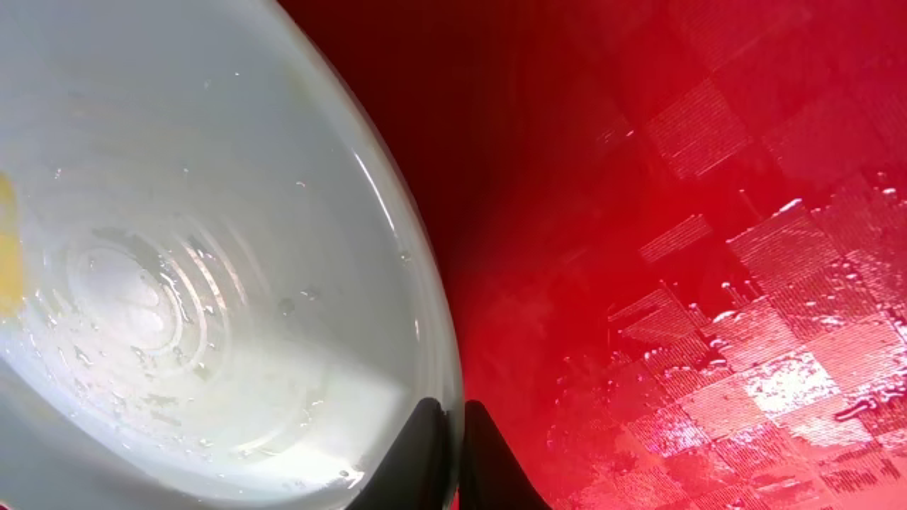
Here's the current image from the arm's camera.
From the fingertips, the distance to the white plate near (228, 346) comes to 5.8cm.
